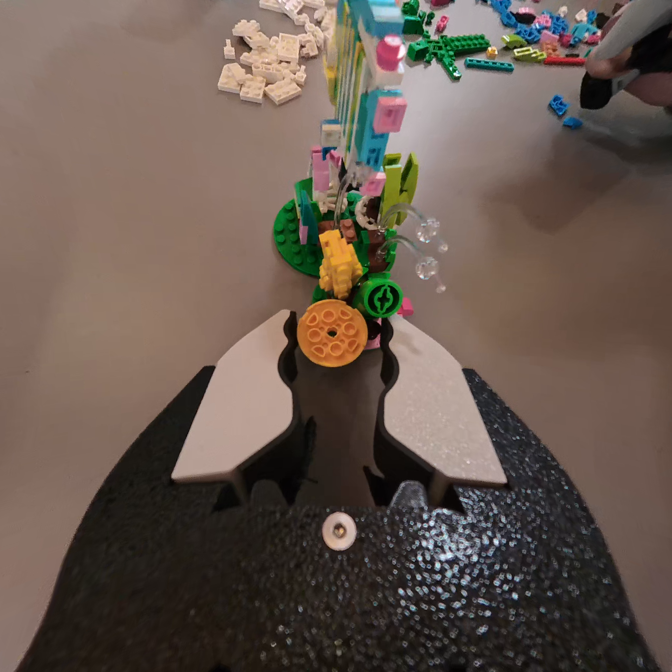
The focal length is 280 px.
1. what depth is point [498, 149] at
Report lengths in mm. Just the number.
231
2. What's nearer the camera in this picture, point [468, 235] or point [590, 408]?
point [590, 408]
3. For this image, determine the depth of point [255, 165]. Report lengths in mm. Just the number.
194
